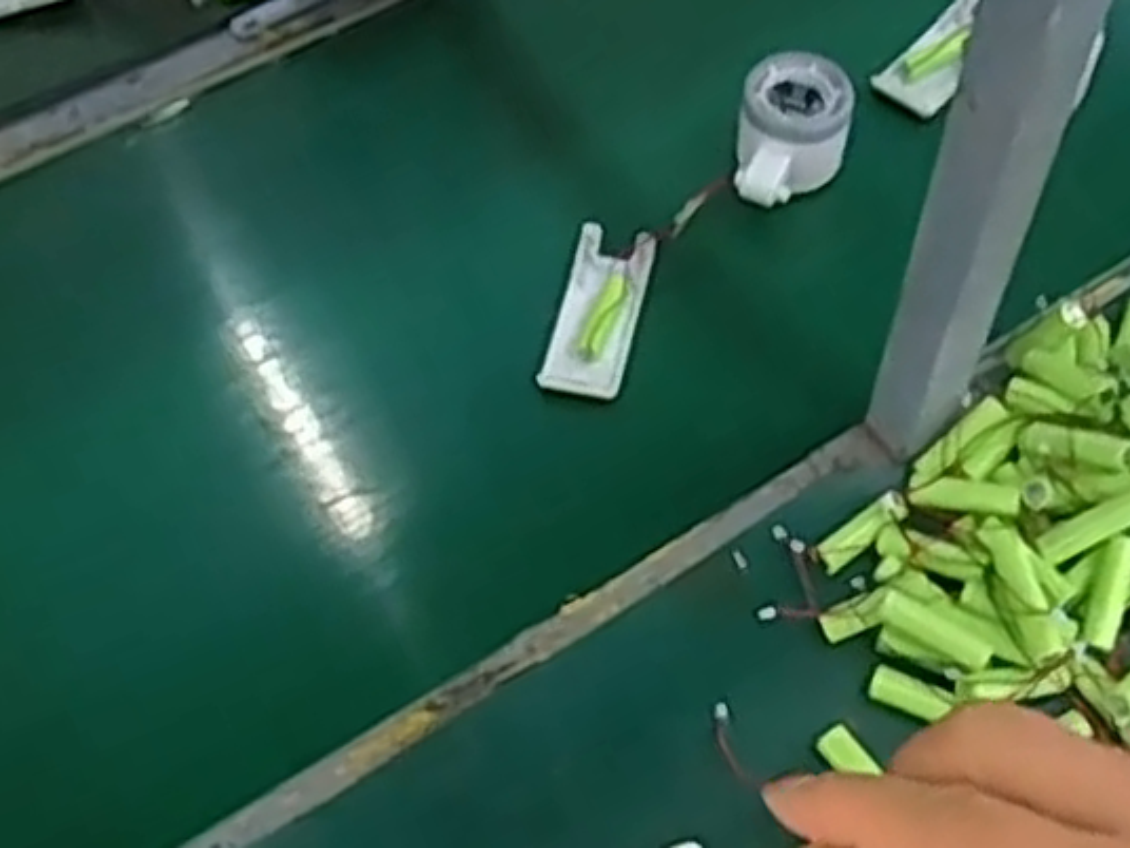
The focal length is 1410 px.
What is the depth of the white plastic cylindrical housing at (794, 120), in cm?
77.7
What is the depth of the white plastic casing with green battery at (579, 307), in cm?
73.5
